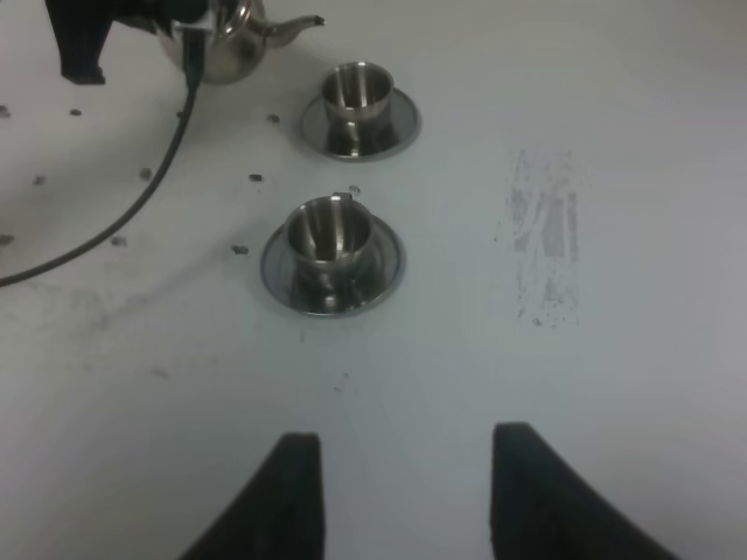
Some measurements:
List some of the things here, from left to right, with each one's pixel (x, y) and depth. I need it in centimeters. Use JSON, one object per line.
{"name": "round metal saucer", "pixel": [278, 266], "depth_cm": 47.0}
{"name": "stainless steel cup", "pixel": [329, 239], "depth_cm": 46.5}
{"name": "stainless steel cup", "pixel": [356, 96], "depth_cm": 56.0}
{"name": "round metal saucer", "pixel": [403, 128], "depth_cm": 55.9}

